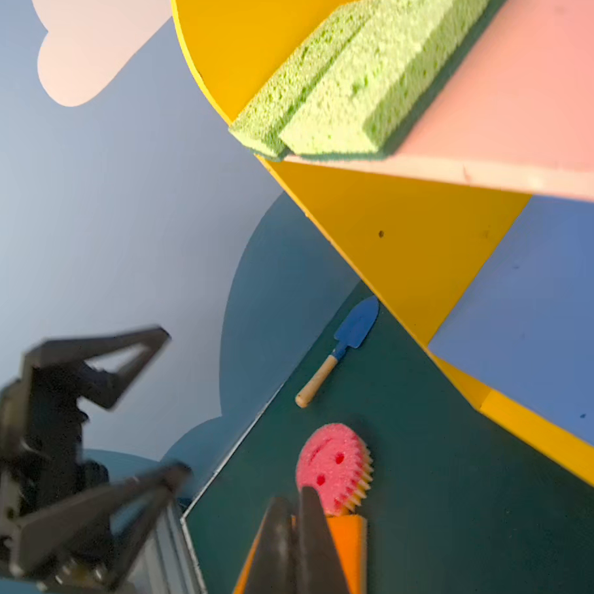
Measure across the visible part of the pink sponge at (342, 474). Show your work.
Real span ~ 10.1 cm
Endpoints: (307, 440), (364, 496)
Span in pixels = sqrt((364 - 307)**2 + (496 - 440)**2) = 80 px
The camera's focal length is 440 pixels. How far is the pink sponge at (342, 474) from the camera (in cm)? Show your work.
Distance = focal length * real span / span in pixels = 440 * 10.1 / 80 = 55.5 cm
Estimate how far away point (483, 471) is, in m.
0.484
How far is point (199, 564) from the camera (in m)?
0.670
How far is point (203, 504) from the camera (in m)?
0.742
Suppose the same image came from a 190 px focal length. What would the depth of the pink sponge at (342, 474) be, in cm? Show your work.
Distance = focal length * real span / span in pixels = 190 * 10.1 / 80 = 24.0 cm
